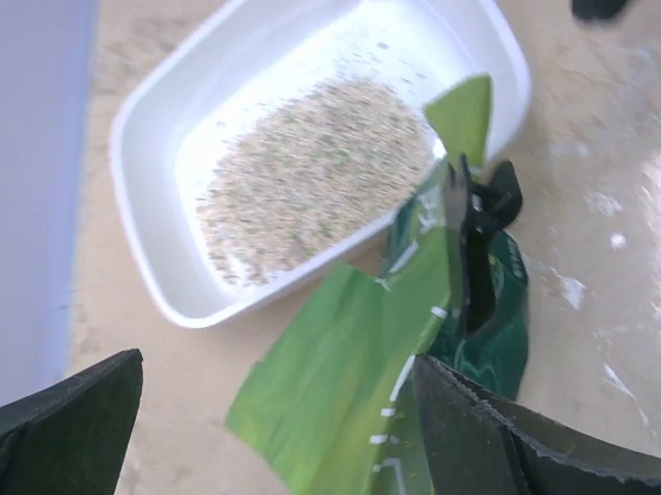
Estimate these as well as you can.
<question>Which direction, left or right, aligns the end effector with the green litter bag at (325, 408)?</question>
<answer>right</answer>
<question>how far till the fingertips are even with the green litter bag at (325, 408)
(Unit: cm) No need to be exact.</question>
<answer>3 cm</answer>
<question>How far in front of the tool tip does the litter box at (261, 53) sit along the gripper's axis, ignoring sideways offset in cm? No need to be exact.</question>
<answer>43 cm</answer>
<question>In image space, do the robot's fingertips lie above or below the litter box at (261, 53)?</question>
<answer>below</answer>
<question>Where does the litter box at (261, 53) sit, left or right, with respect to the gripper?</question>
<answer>left</answer>
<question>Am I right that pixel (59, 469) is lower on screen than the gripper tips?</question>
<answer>yes</answer>
